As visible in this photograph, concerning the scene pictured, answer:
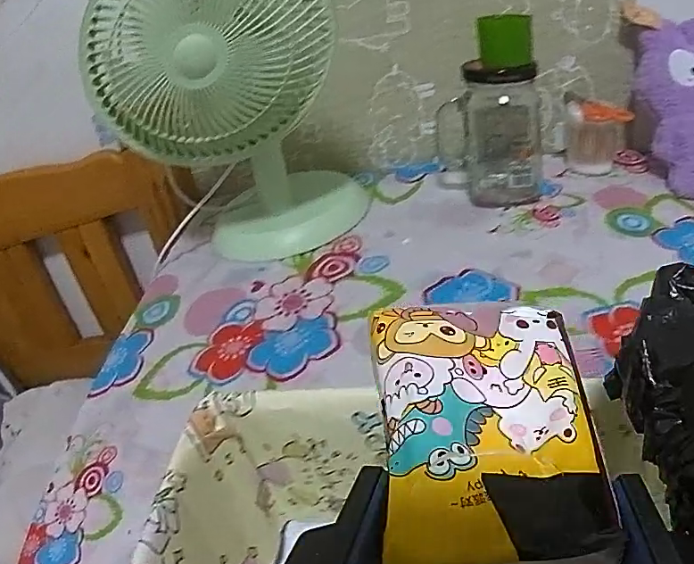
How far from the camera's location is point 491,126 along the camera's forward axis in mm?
487

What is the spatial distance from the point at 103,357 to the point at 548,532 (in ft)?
2.81

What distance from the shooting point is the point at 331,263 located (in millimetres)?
501

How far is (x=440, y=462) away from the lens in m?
0.10

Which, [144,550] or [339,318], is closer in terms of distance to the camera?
[144,550]

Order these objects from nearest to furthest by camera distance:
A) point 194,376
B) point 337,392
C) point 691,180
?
1. point 337,392
2. point 194,376
3. point 691,180

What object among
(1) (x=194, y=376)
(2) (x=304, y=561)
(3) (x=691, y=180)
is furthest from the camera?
(3) (x=691, y=180)

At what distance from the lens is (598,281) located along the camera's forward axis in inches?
15.67

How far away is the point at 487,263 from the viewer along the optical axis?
449 millimetres

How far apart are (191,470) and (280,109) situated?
0.32m

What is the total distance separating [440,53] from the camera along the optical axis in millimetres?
589

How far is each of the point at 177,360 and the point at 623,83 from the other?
569 mm

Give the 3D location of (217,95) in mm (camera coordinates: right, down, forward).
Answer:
(-108, -145, 408)

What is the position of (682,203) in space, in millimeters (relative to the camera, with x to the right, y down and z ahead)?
(333, -88, 478)

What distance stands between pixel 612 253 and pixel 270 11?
1.122ft

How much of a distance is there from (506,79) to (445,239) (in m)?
0.16

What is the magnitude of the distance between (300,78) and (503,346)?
1.174ft

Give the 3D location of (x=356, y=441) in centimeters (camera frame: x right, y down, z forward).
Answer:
(0.2, 6.5, 22.0)

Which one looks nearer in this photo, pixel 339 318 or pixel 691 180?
pixel 339 318

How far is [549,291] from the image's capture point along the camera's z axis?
0.40 m

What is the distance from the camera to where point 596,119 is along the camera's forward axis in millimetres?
506

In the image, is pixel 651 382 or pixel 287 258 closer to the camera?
pixel 651 382

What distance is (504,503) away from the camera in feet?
0.30
